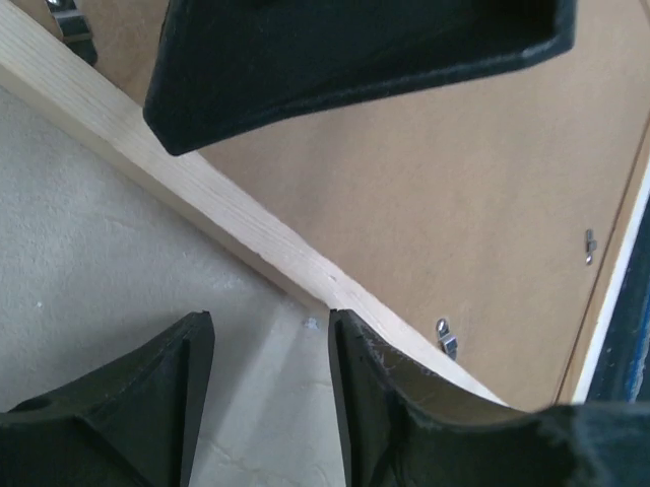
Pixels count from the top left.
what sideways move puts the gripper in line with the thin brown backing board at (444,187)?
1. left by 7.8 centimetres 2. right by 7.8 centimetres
2.
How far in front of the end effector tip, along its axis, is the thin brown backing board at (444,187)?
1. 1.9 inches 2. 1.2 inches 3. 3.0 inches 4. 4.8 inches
3.
